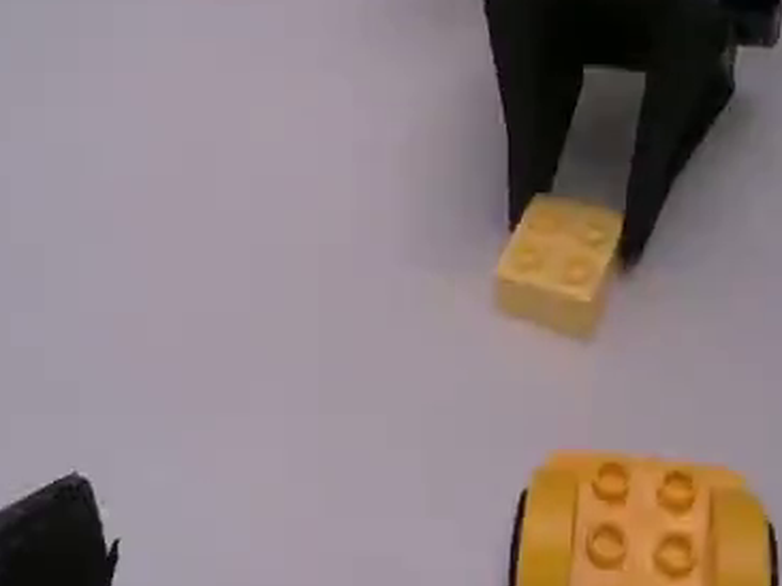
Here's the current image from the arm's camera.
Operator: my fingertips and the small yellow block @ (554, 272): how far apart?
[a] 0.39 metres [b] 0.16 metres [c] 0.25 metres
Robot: b
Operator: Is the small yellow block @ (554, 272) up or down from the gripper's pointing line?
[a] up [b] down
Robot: b
